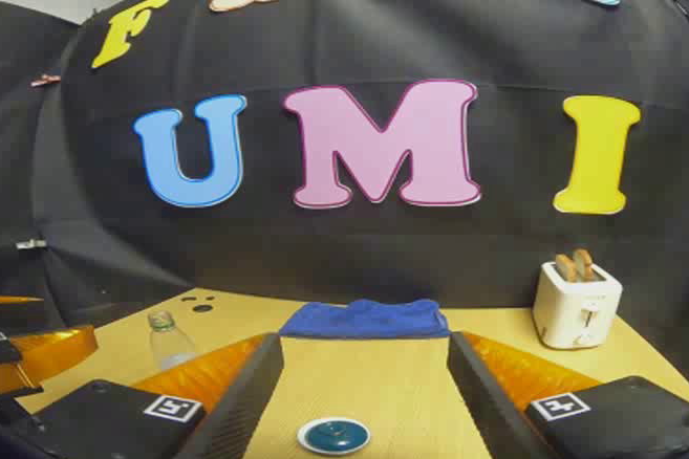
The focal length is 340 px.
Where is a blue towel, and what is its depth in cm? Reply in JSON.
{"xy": [365, 321], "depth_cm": 71.7}
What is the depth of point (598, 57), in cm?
53.2
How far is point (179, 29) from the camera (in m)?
0.692
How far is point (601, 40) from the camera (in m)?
0.521
